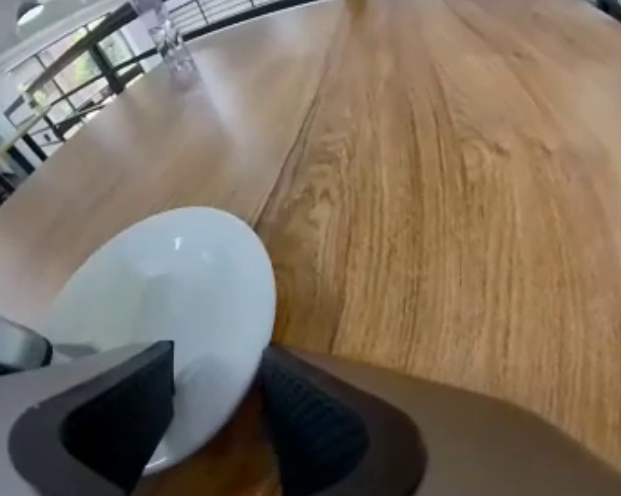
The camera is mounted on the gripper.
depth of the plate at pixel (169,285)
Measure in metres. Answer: 0.127 m.
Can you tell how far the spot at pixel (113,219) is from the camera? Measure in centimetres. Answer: 17.7 cm.
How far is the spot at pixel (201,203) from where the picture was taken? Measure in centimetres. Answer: 16.7 cm.
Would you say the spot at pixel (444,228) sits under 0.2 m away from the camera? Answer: Yes.
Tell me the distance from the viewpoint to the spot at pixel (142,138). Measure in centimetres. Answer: 26.0 cm.
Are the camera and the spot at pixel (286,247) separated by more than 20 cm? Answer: No.
